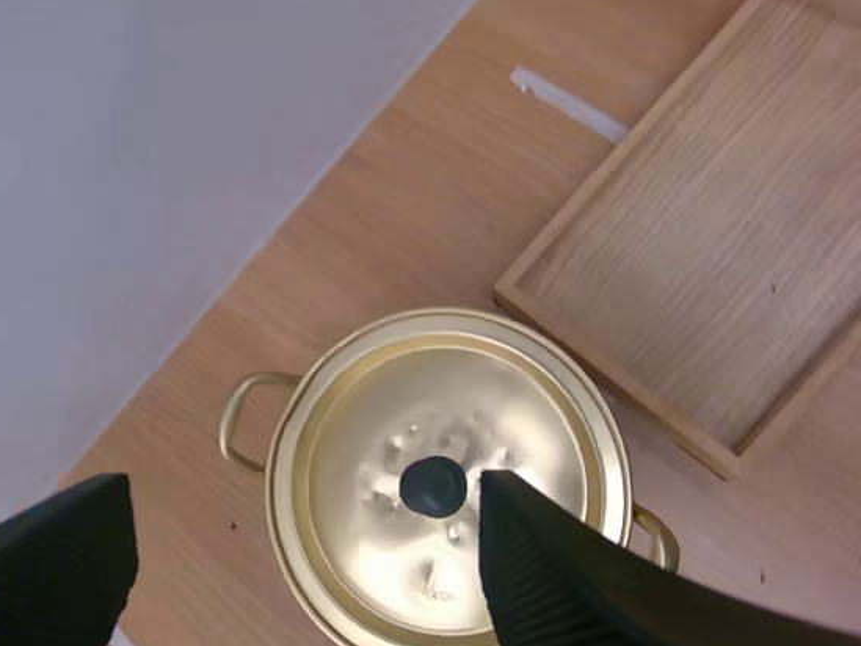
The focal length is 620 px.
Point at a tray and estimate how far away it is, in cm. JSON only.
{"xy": [695, 275], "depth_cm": 33.8}
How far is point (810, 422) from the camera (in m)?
0.316
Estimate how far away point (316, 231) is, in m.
0.413
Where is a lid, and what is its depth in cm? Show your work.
Location: (433, 397)
Edge pixels: (317, 621), (561, 351)
Apparent size = √((561 - 317)² + (621 - 351)²) = 364 px
Real size ≈ 17.0 cm
Distance from the camera = focal length · real size / apparent size = 620 · 17.0 / 364 = 29.0 cm
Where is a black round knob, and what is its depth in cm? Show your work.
Location: (433, 483)
Edge pixels: (433, 457), (433, 516)
Apparent size = 516 - 457 = 59 px
Real size ≈ 2.5 cm
Distance from the camera = focal length · real size / apparent size = 620 · 2.5 / 59 = 26.3 cm
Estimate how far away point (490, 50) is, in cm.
41.1
